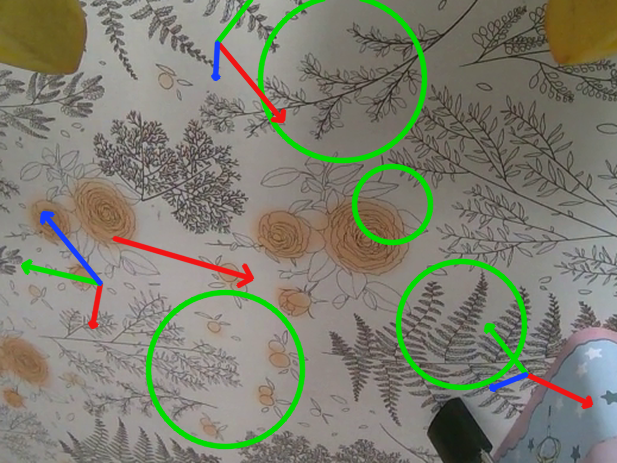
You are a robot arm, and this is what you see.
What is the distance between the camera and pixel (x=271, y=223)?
0.230 m
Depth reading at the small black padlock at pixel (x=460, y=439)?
0.230 m
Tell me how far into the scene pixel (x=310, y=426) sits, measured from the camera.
0.291 m
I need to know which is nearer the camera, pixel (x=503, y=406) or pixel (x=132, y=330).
pixel (x=503, y=406)
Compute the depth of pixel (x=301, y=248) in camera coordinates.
0.231 m
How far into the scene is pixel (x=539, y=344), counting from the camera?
0.214 m
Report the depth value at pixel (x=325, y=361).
0.261 m
